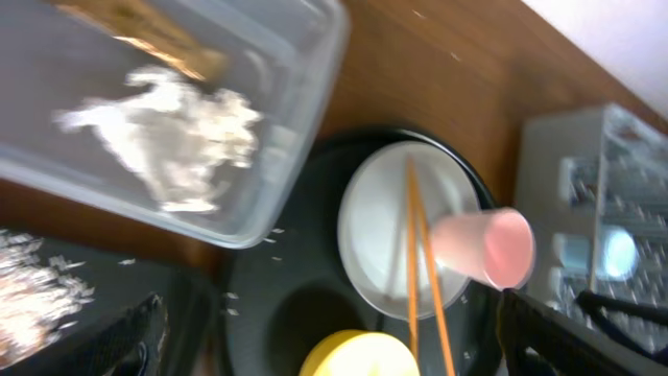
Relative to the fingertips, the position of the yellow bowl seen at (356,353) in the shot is lower.
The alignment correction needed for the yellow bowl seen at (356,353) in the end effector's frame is 1.9cm right and 19.0cm down.
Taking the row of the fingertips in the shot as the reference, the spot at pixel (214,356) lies below it.
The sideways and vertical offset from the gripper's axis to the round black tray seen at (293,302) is 3.8cm left and 16.5cm down.
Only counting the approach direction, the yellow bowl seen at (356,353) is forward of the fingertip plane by 13.4cm.
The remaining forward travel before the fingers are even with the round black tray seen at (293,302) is 16.9cm.
